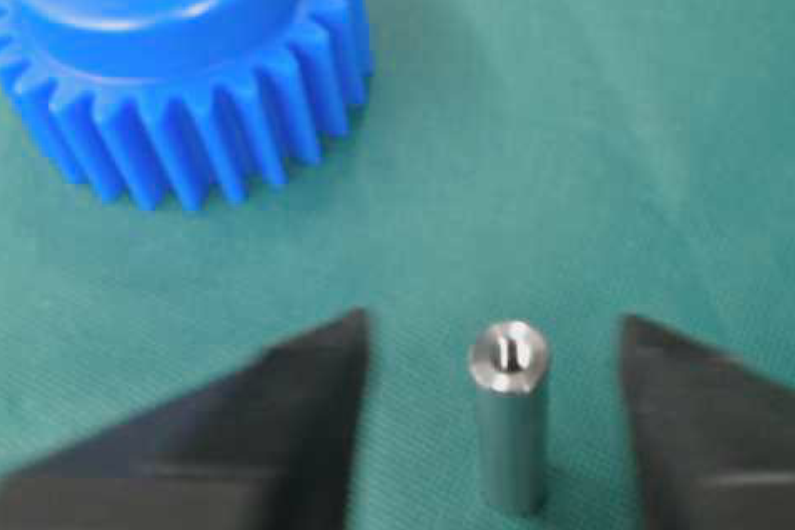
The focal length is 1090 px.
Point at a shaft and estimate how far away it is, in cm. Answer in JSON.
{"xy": [506, 417], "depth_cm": 15.7}
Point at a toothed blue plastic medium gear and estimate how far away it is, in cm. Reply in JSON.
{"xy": [177, 30], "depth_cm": 20.1}
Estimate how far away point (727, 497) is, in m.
0.107
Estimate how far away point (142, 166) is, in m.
0.220
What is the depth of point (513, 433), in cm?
16.2
